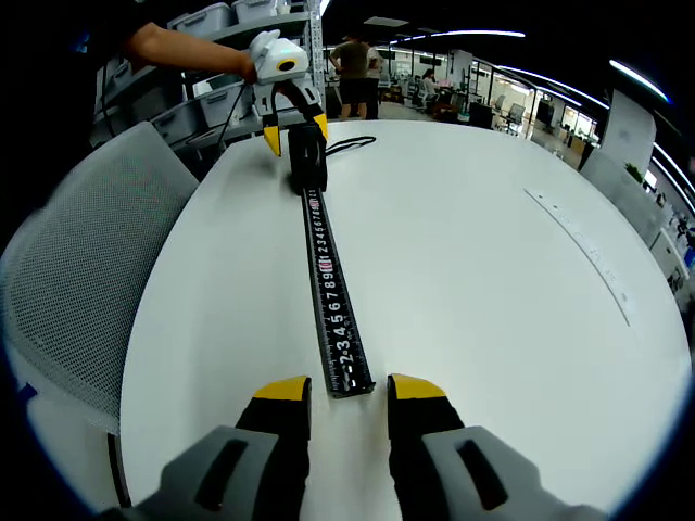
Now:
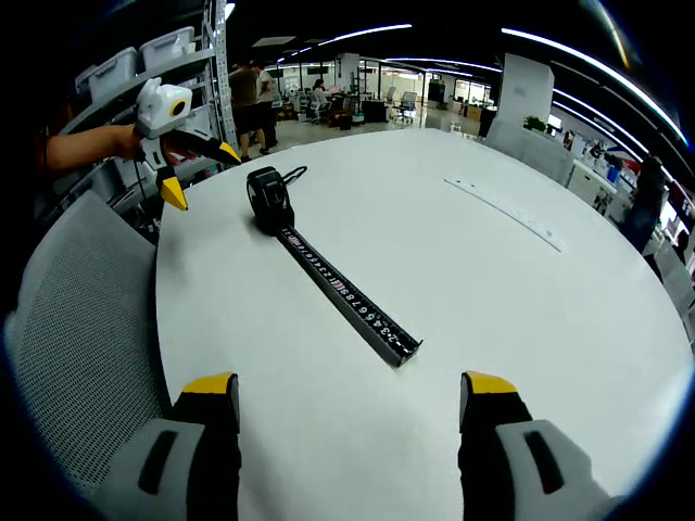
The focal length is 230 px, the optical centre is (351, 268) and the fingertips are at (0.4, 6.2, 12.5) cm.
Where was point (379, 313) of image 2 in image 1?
[350, 318]
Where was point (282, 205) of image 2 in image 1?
[315, 162]
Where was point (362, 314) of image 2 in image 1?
[329, 311]
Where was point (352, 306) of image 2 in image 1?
[323, 297]
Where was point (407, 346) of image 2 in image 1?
[357, 378]
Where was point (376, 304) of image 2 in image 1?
[352, 306]
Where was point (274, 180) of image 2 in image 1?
[311, 135]
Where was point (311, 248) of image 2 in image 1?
[325, 216]
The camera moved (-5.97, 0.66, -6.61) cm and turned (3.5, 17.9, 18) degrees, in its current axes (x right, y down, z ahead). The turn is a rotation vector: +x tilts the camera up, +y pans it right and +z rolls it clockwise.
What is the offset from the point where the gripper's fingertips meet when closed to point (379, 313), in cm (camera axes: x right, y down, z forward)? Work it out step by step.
Match in image 1: (350, 318)
Lens distortion: small
Corrected for the turn = (350, 318) rotated by (-3.5, -17.9, -18) degrees = (295, 345)
Parallax in x = 295 - 379 = -84 px
Pixels from centre = 295 - 351 = -56 px
Depth = (focal length · move right - pixels from centre · move ahead) / parallax = (230 · (-5.97) - (-56) · (-6.61)) / (-84) = (-1373.1 - 370.16) / (-84) = -1743.26 / (-84) = 20.8 cm
Right of the camera = (x - centre x) · depth / focal length = (379 - 351) · 20.8 / 230 = 2.5 cm
Down from the camera = (y - centre y) · depth / focal length = (313 - 268) · 20.8 / 230 = 4.1 cm
Offset = (right, down, depth) - fingertips = (2.5, 4.1, 20.8) - (0.4, 6.2, 12.5) = (2.1, -2.1, 8.3) cm
Between the fingers? no
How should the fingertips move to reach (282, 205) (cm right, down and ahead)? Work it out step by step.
Match in image 1: (315, 162)
Lens distortion: small
Corrected for the turn = (315, 162) rotated by (-3.5, -17.9, -18) degrees = (204, 196)
Parallax in x = 204 - 282 = -78 px
Pixels from centre = 204 - 351 = -147 px
Depth = (focal length · move right - pixels from centre · move ahead) / parallax = (230 · (-5.97) - (-147) · (-6.61)) / (-78) = (-1373.1 - 971.67) / (-78) = -2344.77 / (-78) = 30.1 cm
Right of the camera ≈ -9.5 cm
Down from the camera ≈ -8.7 cm
Offset = (right, down, depth) - fingertips = (-9.5, -8.7, 30.1) - (0.4, 6.2, 12.5) = (-9.9, -14.9, 17.6) cm
Between the fingers? no
